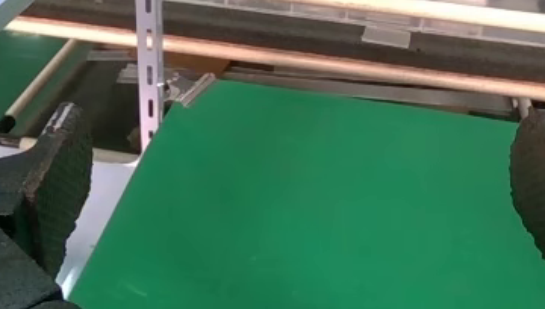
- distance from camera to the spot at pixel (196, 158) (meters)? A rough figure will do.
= 0.72
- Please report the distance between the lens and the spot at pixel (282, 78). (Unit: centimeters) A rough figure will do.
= 109
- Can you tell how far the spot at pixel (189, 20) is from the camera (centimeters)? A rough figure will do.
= 106
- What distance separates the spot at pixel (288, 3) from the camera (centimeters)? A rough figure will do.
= 108
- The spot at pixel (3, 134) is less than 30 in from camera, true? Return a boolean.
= false
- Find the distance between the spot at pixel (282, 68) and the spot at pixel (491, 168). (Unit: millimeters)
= 444
